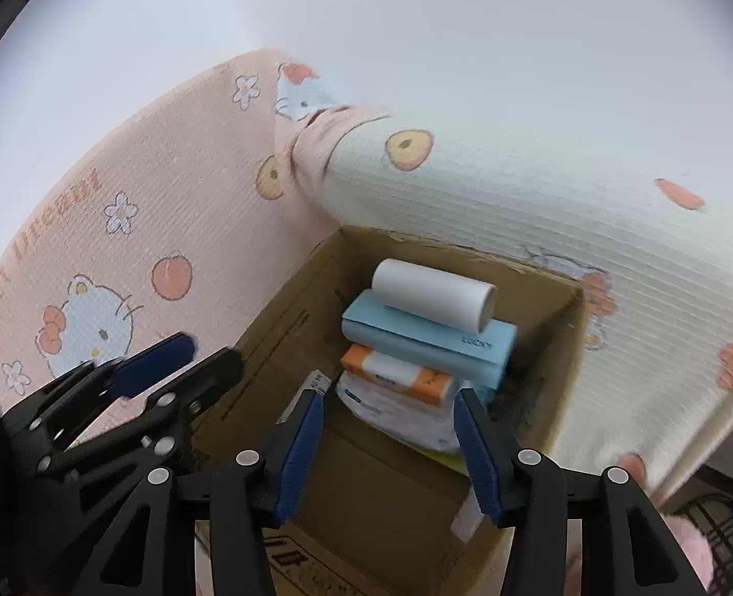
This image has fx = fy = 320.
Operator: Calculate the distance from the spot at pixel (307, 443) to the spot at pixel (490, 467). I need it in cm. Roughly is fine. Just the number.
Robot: 6
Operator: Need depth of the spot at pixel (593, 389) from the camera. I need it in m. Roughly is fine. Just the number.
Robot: 0.27
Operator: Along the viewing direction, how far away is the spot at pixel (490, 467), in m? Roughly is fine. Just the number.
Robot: 0.07
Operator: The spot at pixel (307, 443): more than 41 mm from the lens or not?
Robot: Yes
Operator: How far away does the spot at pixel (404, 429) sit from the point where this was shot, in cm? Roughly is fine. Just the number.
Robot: 30
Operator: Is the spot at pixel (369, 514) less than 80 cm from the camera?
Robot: Yes
